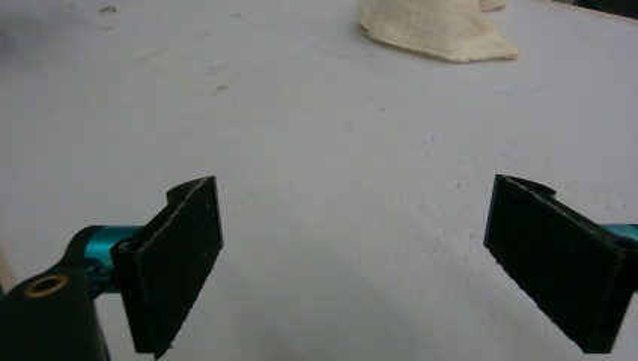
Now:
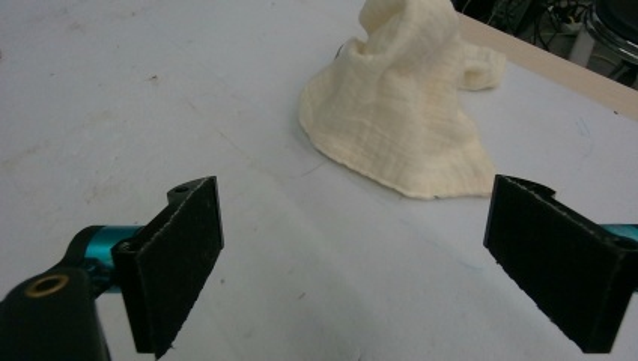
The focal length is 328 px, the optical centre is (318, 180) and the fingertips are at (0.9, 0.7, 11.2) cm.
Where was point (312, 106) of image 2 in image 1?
[369, 7]
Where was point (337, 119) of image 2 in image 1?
[393, 5]
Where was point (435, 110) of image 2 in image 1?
[462, 2]
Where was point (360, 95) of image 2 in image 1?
out of view
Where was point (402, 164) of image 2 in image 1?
[443, 34]
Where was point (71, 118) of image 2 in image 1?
[180, 36]
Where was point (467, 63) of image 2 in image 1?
out of view
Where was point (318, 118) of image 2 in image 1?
[376, 9]
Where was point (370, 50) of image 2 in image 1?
out of view
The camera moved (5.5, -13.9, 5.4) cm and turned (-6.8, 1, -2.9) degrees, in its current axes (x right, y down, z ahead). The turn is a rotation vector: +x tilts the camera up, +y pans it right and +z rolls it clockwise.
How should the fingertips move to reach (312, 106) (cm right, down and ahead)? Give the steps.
Same point in image 1: (369, 7)
Lens distortion: small
Without the rotation = (369, 7) rotated by (6.8, -1, 2.9) degrees = (377, -43)
Shift in y = -43 - 106 = -149 px
Pixels from centre = -43 - 180 = -223 px
Depth = (focal length * move down - pixels from centre * move ahead) / shift = (328 * (-13.9) - (-223) * 5.4) / (-149) = (-4559.2 - (-1204.2)) / (-149) = -3355 / (-149) = 22.5 cm
Right of the camera = (x - centre x) * depth / focal length = (312 - 318) * 22.5 / 328 = -0.4 cm
Down from the camera = (y - centre y) * depth / focal length = (106 - 180) * 22.5 / 328 = -5.1 cm
Offset = (right, down, depth) - fingertips = (-0.4, -5.1, 22.5) - (0.9, 0.7, 11.2) = (-1.3, -5.8, 11.3) cm
Is that point where the fingertips would close? no
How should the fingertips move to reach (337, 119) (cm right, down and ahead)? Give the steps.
Same point in image 1: (393, 5)
Lens distortion: small
Without the rotation = (393, 5) rotated by (6.8, -1, 2.9) degrees = (403, -43)
Shift in y = -43 - 119 = -162 px
Pixels from centre = -43 - 180 = -223 px
Depth = (focal length * move down - pixels from centre * move ahead) / shift = (328 * (-13.9) - (-223) * 5.4) / (-162) = (-4559.2 - (-1204.2)) / (-162) = -3355 / (-162) = 20.7 cm
Right of the camera = (x - centre x) * depth / focal length = (337 - 318) * 20.7 / 328 = 1.2 cm
Down from the camera = (y - centre y) * depth / focal length = (119 - 180) * 20.7 / 328 = -3.8 cm
Offset = (right, down, depth) - fingertips = (1.2, -3.8, 20.7) - (0.9, 0.7, 11.2) = (0.3, -4.5, 9.5) cm
Is that point where the fingertips would close? no
